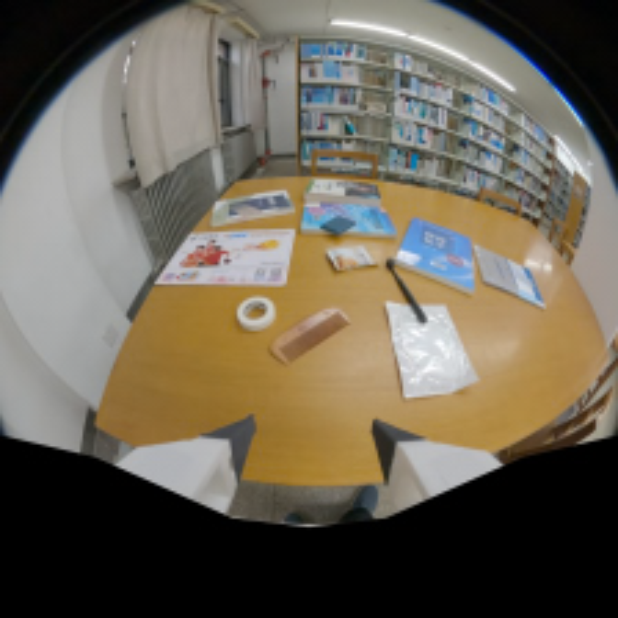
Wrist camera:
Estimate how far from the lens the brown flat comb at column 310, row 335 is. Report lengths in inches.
15.4 in

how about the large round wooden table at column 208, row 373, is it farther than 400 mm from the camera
nope

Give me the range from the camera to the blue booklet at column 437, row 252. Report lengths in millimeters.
555 mm

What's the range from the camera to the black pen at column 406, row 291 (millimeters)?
457 mm

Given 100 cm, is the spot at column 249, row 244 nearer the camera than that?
yep

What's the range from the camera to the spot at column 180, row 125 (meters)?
1.166 m

